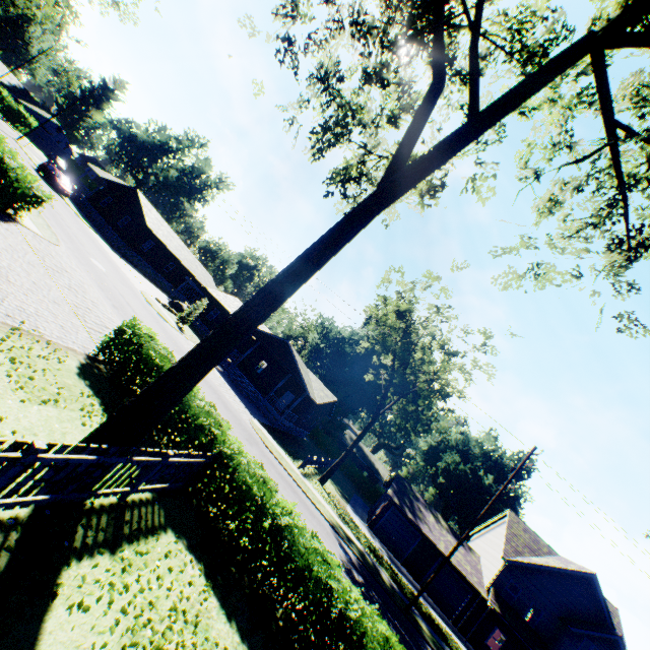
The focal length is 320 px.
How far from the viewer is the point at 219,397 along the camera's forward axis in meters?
21.6

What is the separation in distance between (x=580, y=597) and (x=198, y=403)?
3612 cm

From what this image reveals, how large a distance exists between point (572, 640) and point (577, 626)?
1.20 m

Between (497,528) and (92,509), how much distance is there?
4015 centimetres

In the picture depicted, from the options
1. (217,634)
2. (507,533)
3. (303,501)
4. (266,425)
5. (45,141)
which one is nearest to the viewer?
(217,634)

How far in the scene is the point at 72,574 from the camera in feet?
15.4

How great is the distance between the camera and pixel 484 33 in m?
9.70

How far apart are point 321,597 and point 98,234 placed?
128 ft

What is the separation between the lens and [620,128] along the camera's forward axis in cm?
734

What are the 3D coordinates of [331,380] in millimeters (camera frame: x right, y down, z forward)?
(1129, 9463, 55562)

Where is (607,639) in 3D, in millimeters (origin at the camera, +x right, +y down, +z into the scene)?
(21567, 23968, 24781)

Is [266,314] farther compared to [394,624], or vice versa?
[394,624]

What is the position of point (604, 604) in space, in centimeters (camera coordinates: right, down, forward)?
(2244, 2244, 2606)

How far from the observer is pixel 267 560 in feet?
25.1

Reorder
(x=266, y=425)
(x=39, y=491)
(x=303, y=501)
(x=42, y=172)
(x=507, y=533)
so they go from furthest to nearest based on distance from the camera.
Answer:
(x=42, y=172) > (x=507, y=533) > (x=266, y=425) > (x=303, y=501) > (x=39, y=491)

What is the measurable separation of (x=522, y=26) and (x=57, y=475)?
1423 centimetres

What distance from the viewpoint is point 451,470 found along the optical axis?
59.2 m

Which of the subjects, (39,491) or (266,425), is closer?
(39,491)

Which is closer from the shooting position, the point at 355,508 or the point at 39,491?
the point at 39,491

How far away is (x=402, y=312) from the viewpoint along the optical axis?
2791 cm

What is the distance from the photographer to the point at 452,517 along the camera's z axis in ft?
229

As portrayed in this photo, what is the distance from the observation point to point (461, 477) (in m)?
57.9

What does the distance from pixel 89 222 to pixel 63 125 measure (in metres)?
59.7
